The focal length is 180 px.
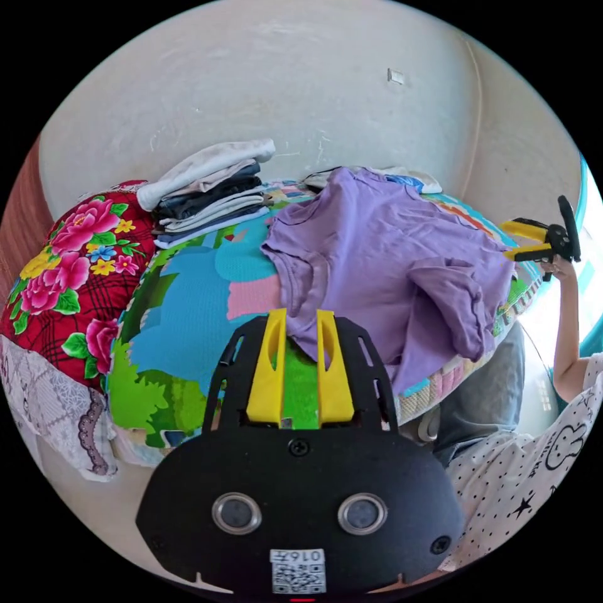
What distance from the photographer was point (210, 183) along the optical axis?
0.397 meters

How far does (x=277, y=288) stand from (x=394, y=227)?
358mm

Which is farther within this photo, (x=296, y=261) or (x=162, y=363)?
(x=296, y=261)

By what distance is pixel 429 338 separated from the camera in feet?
0.711

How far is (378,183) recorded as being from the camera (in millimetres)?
553

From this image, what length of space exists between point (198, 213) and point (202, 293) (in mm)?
298

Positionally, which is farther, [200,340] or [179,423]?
[200,340]

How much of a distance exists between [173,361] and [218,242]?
0.344m

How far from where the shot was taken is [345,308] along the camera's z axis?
268mm

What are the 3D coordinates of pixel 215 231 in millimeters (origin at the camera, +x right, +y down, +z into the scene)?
(-280, -239, 492)

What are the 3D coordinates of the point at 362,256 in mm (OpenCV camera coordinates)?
(122, -104, 347)

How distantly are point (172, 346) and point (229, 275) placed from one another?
7.06 inches

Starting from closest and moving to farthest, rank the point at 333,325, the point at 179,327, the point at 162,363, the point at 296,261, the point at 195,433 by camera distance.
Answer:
the point at 333,325, the point at 195,433, the point at 162,363, the point at 179,327, the point at 296,261

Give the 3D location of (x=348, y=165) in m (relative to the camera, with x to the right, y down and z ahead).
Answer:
(0.255, -0.797, 0.793)

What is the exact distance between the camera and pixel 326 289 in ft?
0.947

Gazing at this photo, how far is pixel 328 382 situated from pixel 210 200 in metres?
0.571

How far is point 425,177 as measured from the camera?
0.670m

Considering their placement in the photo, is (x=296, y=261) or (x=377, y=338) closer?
(x=377, y=338)

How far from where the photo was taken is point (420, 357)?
0.675 ft

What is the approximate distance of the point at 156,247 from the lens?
45.0 cm

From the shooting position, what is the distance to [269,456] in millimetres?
42

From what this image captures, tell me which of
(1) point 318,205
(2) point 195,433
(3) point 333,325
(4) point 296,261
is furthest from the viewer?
(1) point 318,205

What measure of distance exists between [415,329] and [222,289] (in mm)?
340
